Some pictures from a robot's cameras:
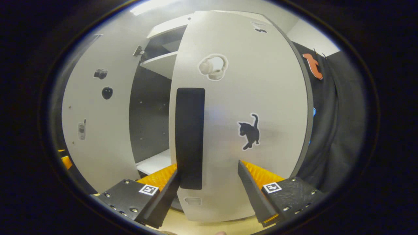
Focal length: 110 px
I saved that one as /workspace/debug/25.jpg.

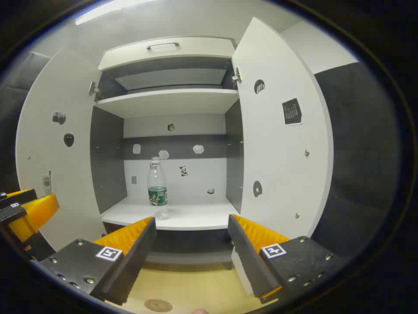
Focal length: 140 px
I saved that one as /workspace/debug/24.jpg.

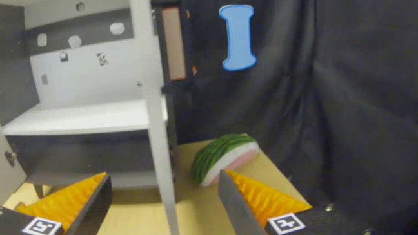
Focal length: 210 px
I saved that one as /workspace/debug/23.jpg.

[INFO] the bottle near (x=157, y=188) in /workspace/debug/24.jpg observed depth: 40cm
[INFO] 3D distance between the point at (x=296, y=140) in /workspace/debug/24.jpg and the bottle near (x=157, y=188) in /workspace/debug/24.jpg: 40cm
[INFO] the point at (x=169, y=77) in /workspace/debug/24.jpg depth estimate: 51cm
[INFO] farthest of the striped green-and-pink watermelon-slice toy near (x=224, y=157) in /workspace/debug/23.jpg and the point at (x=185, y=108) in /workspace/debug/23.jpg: the point at (x=185, y=108) in /workspace/debug/23.jpg
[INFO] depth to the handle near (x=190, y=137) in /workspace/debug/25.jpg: 11cm
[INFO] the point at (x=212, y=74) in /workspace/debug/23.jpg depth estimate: 79cm
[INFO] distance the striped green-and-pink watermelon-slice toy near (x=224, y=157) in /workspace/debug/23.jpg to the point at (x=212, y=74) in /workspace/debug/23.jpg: 36cm
